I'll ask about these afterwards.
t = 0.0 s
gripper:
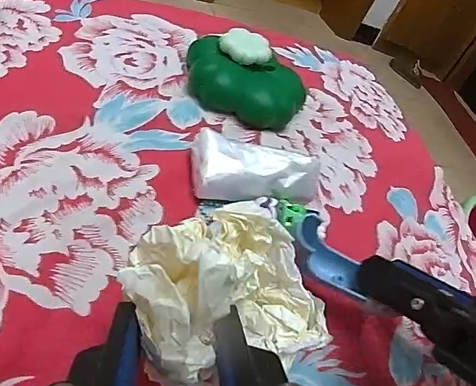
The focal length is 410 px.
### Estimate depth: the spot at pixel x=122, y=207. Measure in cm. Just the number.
19.9

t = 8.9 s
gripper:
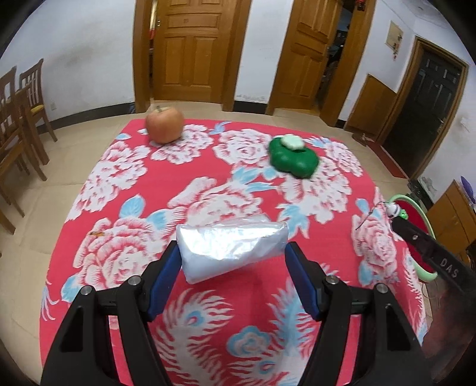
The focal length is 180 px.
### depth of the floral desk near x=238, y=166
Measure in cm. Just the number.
28.1

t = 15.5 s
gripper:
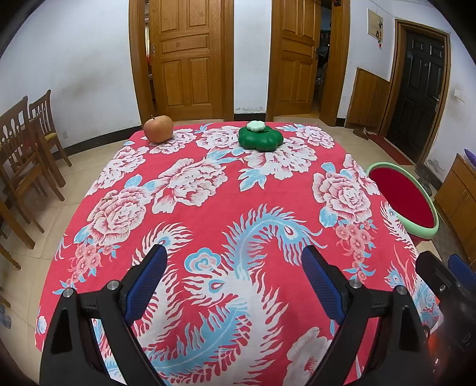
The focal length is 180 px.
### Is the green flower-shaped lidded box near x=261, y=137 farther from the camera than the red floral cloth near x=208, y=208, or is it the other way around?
green flower-shaped lidded box

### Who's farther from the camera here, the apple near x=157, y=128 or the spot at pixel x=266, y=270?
apple near x=157, y=128

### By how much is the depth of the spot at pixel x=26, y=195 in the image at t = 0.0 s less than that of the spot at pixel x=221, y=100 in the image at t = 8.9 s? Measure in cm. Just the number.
158.8

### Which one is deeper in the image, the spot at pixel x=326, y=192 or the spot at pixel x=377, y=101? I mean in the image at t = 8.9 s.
spot at pixel x=377, y=101

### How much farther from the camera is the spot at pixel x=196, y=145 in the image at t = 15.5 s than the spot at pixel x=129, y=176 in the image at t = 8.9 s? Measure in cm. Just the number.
13.9

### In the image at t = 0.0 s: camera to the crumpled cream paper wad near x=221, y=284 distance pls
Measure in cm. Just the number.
9.9

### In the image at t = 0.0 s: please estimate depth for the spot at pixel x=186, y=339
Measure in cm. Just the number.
9.8

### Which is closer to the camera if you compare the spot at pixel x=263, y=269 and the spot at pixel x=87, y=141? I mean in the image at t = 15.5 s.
spot at pixel x=263, y=269

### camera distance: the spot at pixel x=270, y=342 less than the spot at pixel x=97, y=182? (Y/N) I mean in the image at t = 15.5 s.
Y.

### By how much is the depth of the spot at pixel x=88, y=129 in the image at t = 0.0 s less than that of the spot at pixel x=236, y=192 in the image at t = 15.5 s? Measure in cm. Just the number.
3.6

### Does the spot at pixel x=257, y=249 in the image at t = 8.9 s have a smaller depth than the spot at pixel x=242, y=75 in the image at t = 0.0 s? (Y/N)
Y.

